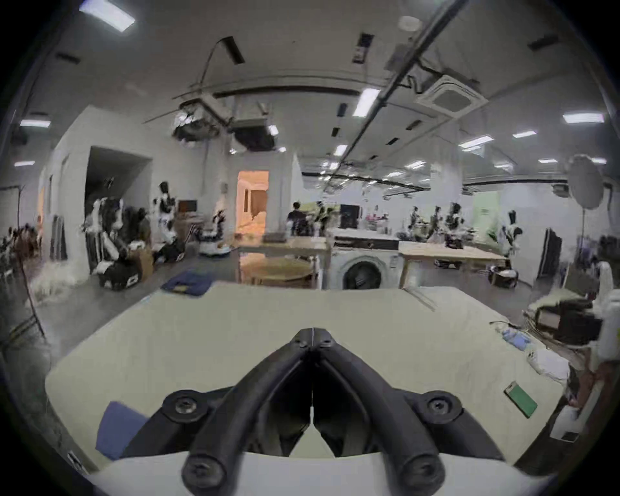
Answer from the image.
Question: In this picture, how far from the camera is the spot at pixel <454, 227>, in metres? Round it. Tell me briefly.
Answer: The spot at pixel <454, 227> is at a depth of 3.45m.

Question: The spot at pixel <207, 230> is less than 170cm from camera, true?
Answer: no

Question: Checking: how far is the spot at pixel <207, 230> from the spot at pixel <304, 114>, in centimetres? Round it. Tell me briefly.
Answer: Between the spot at pixel <207, 230> and the spot at pixel <304, 114>, the distance is 613cm.

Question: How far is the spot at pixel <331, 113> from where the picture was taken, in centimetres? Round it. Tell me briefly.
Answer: The distance between the lens and the spot at pixel <331, 113> is 608cm.

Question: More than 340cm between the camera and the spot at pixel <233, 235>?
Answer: no

